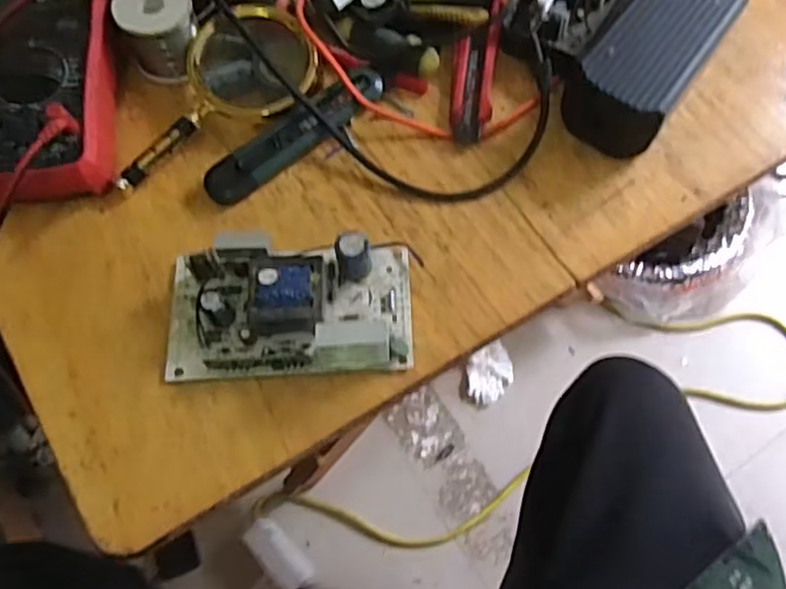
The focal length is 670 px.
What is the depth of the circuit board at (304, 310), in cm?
41.6
